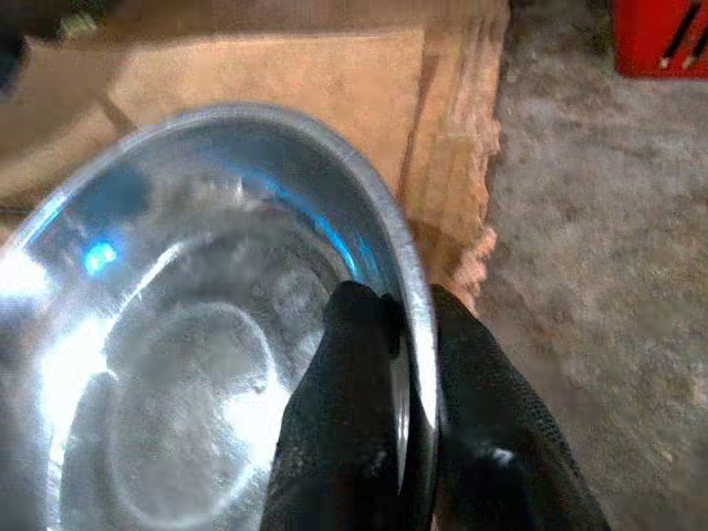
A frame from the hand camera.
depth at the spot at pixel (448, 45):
0.212 metres
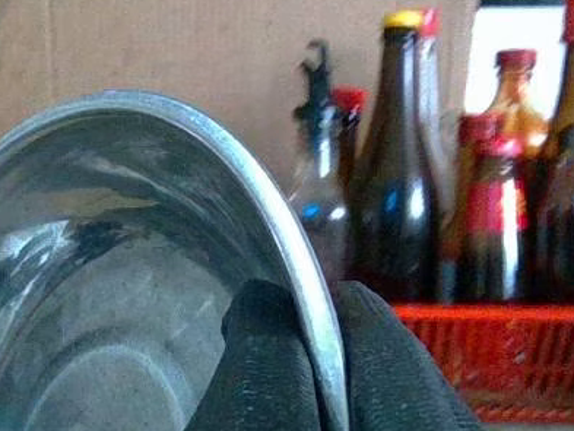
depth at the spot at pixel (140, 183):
0.142 metres
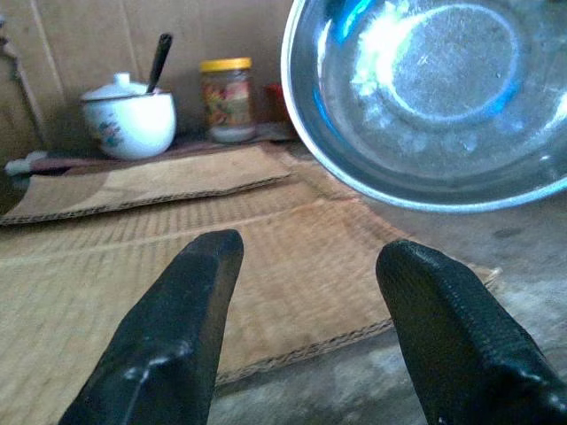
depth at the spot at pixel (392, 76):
0.178 metres
